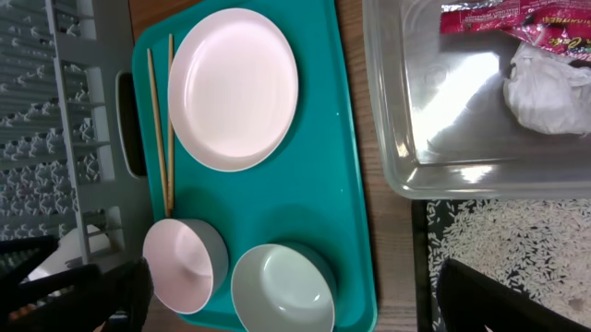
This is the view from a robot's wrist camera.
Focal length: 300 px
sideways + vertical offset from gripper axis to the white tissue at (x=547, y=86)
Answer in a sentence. The sideways and vertical offset from the gripper's axis to the white tissue at (x=547, y=86) is 7.0 in to the right and 1.4 in up.
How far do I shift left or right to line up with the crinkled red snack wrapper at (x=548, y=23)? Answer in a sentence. Measured left/right from the fingertips, the crinkled red snack wrapper at (x=548, y=23) sits 6.9 in to the right.
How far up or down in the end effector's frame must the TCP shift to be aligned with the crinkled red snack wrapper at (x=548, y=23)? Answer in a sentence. The up/down offset of the crinkled red snack wrapper at (x=548, y=23) from the tool axis, in the gripper frame, is 2.9 in up.
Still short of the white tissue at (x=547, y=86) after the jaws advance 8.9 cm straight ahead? yes
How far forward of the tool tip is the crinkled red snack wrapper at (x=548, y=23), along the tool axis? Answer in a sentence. To be level with the crinkled red snack wrapper at (x=548, y=23), the gripper must still advance 6.2 in.
